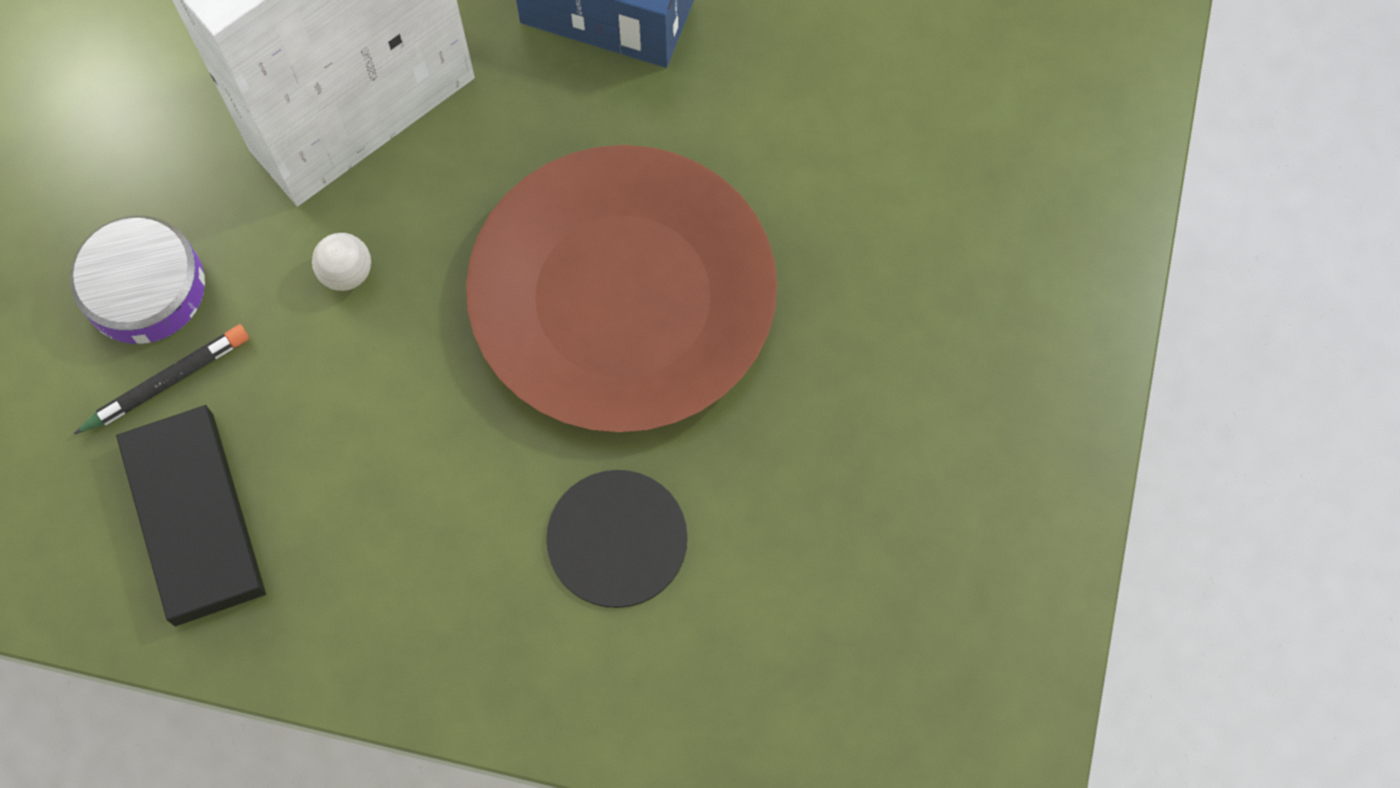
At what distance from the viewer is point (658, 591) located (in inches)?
46.19

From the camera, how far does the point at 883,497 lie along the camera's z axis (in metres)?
1.199

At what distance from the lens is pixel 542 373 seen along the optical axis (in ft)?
3.986

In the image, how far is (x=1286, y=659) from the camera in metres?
1.995

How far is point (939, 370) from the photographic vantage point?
48.40 inches

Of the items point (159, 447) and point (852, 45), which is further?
point (852, 45)

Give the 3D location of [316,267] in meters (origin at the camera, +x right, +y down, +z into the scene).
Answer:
(-0.262, -0.086, 1.221)

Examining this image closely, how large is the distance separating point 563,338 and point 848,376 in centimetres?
19.8

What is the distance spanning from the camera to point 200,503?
117.4 centimetres

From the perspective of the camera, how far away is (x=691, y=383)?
121.1 cm

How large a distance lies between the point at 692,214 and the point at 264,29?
0.327m

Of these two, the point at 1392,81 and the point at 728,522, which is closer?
the point at 728,522

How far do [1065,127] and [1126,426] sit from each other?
0.229 metres

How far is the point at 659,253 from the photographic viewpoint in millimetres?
1253

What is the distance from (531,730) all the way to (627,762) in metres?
0.065

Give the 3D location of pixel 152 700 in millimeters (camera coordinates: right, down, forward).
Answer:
(-606, 339, 1976)

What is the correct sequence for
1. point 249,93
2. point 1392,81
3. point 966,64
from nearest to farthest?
point 249,93
point 966,64
point 1392,81

